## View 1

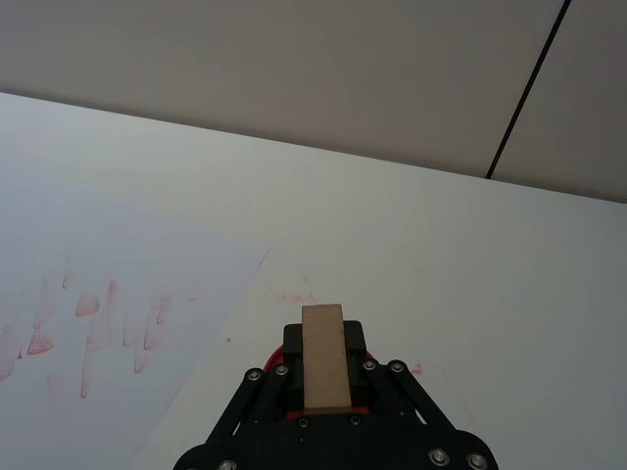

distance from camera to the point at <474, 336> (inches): 9.5
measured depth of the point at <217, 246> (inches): 10.9
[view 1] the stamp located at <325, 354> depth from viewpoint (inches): 5.8
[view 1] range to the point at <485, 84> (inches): 12.3
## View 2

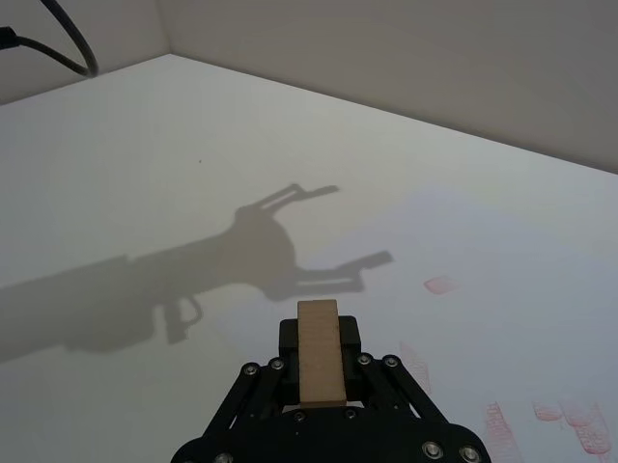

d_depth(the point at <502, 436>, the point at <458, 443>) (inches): 2.8
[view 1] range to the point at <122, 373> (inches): 8.0
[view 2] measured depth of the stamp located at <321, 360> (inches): 5.7
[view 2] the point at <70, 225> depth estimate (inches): 11.8
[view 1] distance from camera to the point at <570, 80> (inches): 11.7
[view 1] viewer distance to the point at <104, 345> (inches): 8.4
